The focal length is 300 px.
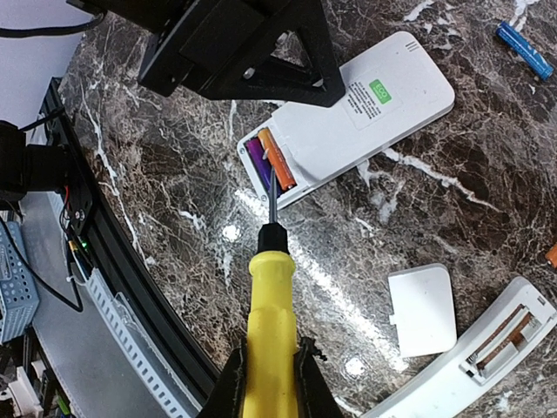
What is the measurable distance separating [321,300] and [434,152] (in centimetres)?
11.7

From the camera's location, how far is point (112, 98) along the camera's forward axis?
11.70 inches

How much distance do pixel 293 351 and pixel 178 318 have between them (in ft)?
0.66

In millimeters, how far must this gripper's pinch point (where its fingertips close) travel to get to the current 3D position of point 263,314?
17

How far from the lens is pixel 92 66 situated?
1.073 feet

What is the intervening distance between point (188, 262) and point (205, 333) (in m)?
0.06

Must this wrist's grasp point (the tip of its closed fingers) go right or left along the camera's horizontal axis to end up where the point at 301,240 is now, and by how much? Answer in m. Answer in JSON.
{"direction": "right", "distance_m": 0.020}

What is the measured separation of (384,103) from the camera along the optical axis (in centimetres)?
14.9

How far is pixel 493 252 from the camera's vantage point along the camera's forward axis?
0.14 metres

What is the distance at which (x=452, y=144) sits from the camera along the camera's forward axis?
0.15m

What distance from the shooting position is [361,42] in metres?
0.17

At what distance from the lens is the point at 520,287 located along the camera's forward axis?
0.377 feet

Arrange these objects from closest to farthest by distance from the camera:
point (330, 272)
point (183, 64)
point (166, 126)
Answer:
point (183, 64) < point (330, 272) < point (166, 126)

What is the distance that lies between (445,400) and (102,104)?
16.95 inches

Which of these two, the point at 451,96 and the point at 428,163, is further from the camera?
the point at 428,163

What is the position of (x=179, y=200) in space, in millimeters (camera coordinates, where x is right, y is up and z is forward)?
(-77, 8, 246)

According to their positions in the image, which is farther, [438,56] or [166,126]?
[166,126]

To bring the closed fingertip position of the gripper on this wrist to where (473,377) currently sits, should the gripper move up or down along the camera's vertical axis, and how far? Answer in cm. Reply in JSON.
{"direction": "down", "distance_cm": 4.5}

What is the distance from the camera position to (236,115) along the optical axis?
0.707 feet

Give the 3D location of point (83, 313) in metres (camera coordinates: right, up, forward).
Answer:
(-0.267, -0.147, 0.350)

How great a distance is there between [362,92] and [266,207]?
99 mm

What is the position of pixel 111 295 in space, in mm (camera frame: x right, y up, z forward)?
(-186, -101, 306)

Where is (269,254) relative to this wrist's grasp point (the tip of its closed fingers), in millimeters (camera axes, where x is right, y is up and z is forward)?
(-1, 34, 21)

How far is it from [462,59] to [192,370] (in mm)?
330

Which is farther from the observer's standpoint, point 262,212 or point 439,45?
point 262,212

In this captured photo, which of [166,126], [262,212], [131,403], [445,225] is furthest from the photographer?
[131,403]

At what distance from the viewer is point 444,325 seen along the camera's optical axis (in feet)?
0.47
